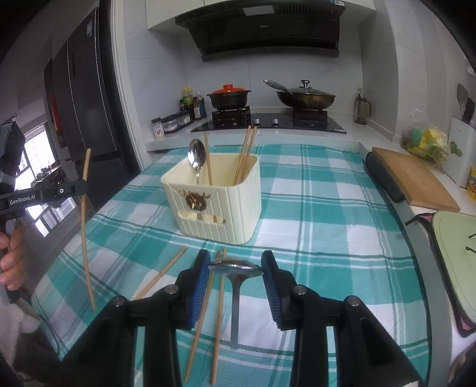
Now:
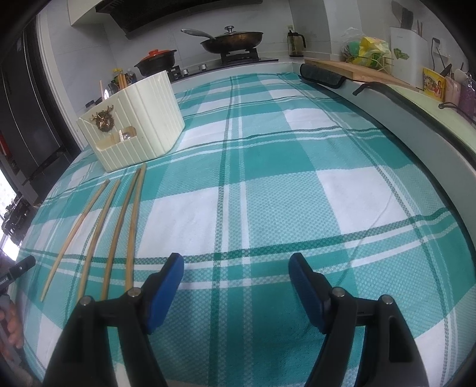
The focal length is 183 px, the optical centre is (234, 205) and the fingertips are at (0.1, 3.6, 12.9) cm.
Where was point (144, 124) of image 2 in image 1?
[235, 220]
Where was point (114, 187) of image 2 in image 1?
[194, 260]
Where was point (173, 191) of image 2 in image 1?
[253, 293]
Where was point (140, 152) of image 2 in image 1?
[223, 236]
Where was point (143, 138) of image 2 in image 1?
[231, 229]
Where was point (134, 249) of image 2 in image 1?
[220, 333]
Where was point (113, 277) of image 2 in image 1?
[200, 347]
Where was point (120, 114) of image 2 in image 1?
[215, 204]
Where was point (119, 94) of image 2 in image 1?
[220, 190]
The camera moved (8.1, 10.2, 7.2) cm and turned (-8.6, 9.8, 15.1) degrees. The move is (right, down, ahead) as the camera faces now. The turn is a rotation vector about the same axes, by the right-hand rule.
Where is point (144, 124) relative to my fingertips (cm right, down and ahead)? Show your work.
Match in image 1: (235, 220)
Lens distortion: too large to triangulate
Depth by eye ≈ 21.9 cm
Right of the camera ≈ -12.8 cm
Down from the camera ≈ -11.6 cm
Offset = (right, down, depth) - fingertips = (-12.8, -11.6, 21.9) - (0.1, 3.6, 12.9) = (-12.9, -15.2, 9.0) cm
Is that point where the fingertips would close? no
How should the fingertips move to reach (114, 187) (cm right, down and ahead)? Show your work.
Match in image 1: (194, 260)
Lens distortion: too large to triangulate
Depth by eye ≈ 22.8 cm
Right of the camera ≈ -17.9 cm
Down from the camera ≈ -2.8 cm
Offset = (right, down, depth) - fingertips = (-17.9, -2.8, 22.8) - (0.1, 3.6, 12.9) = (-18.0, -6.4, 9.9) cm
Is that point where the fingertips would close? no
